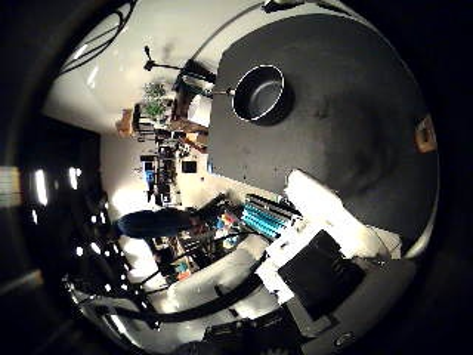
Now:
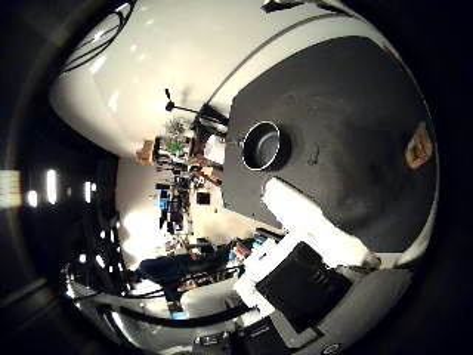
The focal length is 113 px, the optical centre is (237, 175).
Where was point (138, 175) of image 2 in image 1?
[120, 149]
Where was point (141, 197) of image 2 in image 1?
[126, 172]
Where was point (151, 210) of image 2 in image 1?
[138, 185]
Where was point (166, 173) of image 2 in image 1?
[149, 144]
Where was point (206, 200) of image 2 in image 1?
[192, 168]
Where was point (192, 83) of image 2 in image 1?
[176, 37]
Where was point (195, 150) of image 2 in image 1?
[178, 112]
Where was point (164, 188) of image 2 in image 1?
[149, 159]
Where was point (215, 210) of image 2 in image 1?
[201, 178]
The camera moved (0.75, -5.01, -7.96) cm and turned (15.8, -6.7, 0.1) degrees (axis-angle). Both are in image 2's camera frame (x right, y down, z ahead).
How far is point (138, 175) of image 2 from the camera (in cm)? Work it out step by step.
Same point in image 1: (120, 149)
Lens distortion: too large to triangulate
Depth by eye ≈ 455.5 cm
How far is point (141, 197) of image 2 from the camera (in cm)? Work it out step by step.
Same point in image 1: (126, 172)
Lens distortion: too large to triangulate
Depth by eye ≈ 452.5 cm
